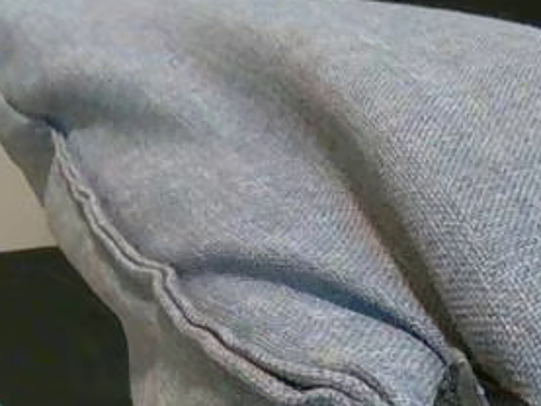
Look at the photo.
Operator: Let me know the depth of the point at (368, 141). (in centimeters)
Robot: 13
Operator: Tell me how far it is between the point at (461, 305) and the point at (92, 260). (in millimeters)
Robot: 83
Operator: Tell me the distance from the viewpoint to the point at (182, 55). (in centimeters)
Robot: 20
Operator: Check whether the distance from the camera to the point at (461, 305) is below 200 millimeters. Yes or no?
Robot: Yes
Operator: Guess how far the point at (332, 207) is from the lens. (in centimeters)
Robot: 13
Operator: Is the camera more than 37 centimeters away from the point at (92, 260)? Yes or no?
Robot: No
